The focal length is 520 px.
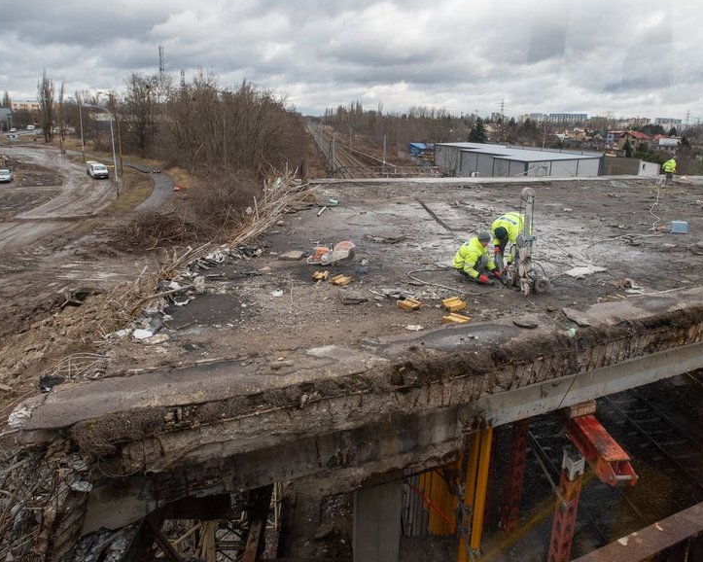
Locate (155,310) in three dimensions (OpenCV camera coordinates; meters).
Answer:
(-2.23, 0.34, 6.00)

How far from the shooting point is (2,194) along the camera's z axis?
32.5 meters

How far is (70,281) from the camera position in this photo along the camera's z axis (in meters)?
16.5

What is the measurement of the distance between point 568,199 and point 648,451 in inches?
320

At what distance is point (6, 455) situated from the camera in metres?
7.90

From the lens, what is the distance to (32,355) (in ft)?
35.1

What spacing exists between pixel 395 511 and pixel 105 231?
71.0 ft

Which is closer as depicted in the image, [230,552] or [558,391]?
[558,391]

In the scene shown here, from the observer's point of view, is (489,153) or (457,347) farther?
(489,153)

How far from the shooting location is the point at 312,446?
457 centimetres

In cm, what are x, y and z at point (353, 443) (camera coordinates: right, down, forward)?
(2, 147, 471)

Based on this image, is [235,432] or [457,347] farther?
[457,347]

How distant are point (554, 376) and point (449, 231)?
18.8ft

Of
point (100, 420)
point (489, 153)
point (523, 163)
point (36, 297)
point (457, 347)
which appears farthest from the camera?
point (489, 153)

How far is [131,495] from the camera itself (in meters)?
4.22

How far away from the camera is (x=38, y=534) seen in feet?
12.4

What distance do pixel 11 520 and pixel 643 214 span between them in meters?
13.9

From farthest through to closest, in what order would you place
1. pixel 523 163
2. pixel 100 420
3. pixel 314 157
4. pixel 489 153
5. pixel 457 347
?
pixel 314 157
pixel 489 153
pixel 523 163
pixel 457 347
pixel 100 420

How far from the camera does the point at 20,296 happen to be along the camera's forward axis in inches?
603

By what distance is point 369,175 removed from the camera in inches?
1346

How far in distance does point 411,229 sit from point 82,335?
6.66m

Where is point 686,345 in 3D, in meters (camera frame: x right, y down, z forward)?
(4.00, 0.77, 6.16)

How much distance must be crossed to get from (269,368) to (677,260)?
7.37 m
